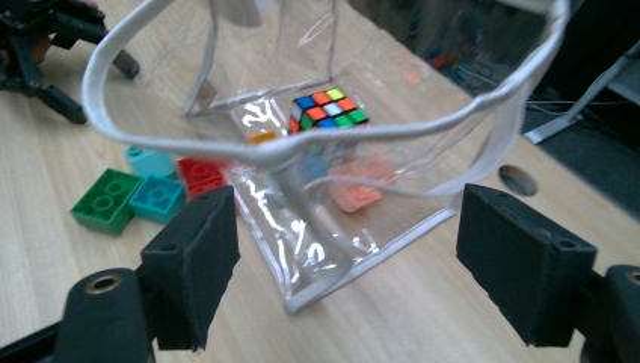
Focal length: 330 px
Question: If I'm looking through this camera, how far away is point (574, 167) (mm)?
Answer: about 1445 millimeters

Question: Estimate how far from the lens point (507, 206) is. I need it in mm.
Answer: about 83 millimeters

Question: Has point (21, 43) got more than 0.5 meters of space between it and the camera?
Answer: no

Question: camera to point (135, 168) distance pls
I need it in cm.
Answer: about 27.7 centimeters

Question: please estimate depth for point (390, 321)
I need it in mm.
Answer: about 260 millimeters

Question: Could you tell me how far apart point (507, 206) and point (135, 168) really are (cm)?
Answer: about 28.2 centimeters

